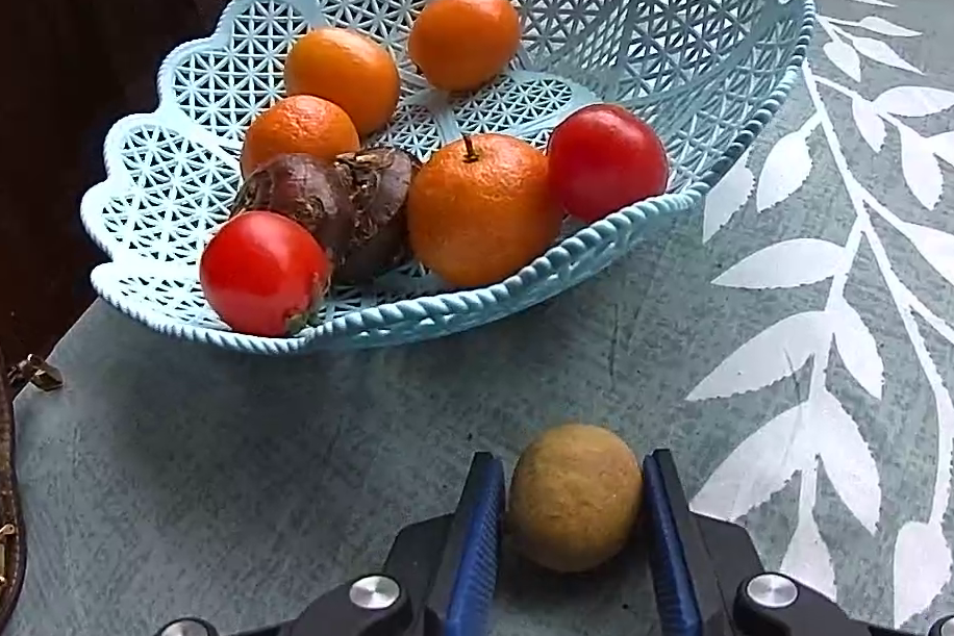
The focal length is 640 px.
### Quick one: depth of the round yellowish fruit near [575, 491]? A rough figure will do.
4 inches

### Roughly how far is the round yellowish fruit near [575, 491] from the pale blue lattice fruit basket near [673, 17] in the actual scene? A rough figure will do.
6 inches

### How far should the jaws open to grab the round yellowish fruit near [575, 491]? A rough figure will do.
1 inch

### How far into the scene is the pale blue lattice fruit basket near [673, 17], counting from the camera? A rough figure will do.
8 inches

